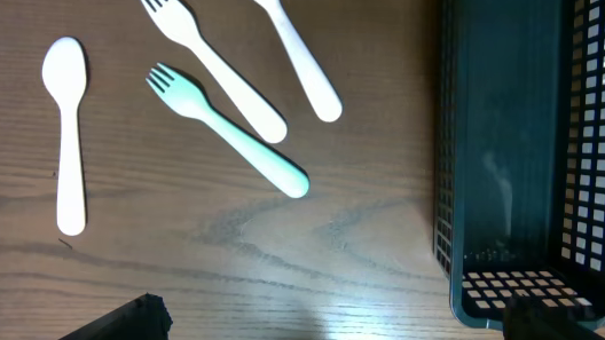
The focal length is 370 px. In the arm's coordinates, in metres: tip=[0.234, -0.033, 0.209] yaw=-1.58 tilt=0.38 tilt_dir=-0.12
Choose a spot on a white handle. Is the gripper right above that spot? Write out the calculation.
White handle: pixel (258, 111)
Where the gripper would land: (319, 204)
Gap right in the picture ≈ -0.050 m
Gap up in the picture ≈ 0.077 m
Picture right, in the arm's axes = (cos(yaw), sin(yaw)) = (cos(-1.58), sin(-1.58)) = (-0.009, -1.000)
Picture up, in the arm's axes = (-sin(yaw), cos(yaw)) = (1.000, -0.009)
Move = gap right × picture right + gap up × picture up = -0.050 × (-0.009, -1.000) + 0.077 × (1.000, -0.009) = (0.077, 0.049) m
Goal = tip + move = (0.234, -0.033) + (0.077, 0.049) = (0.311, 0.016) m
Distance to move = √(0.077² + 0.049²) = 0.091 m
Lined up (within 0.02 m)? 0.091 ≥ 0.02, so no
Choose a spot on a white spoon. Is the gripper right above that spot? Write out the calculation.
White spoon: pixel (65, 69)
Where the gripper would land: (319, 204)
Gap right in the picture ≈ -0.204 m
Gap up in the picture ≈ 0.109 m
Picture right, in the arm's axes = (cos(yaw), sin(yaw)) = (cos(-1.58), sin(-1.58)) = (-0.009, -1.000)
Picture up, in the arm's axes = (-sin(yaw), cos(yaw)) = (1.000, -0.009)
Move = gap right × picture right + gap up × picture up = -0.204 × (-0.009, -1.000) + 0.109 × (1.000, -0.009) = (0.111, 0.203) m
Goal = tip + move = (0.234, -0.033) + (0.111, 0.203) = (0.345, 0.170) m
Distance to move = √(0.111² + 0.203²) = 0.231 m
Lined up (within 0.02 m)? 0.231 ≥ 0.02, so no
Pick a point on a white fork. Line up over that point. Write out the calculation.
White fork: pixel (172, 17)
Where the gripper would land: (319, 204)
Gap right in the picture ≈ -0.117 m
Gap up in the picture ≈ 0.150 m
Picture right, in the arm's axes = (cos(yaw), sin(yaw)) = (cos(-1.58), sin(-1.58)) = (-0.009, -1.000)
Picture up, in the arm's axes = (-sin(yaw), cos(yaw)) = (1.000, -0.009)
Move = gap right × picture right + gap up × picture up = -0.117 × (-0.009, -1.000) + 0.150 × (1.000, -0.009) = (0.151, 0.116) m
Goal = tip + move = (0.234, -0.033) + (0.151, 0.116) = (0.385, 0.083) m
Distance to move = √(0.151² + 0.116²) = 0.190 m
Already lined up (within 0.02 m)? 0.190 ≥ 0.02, so no
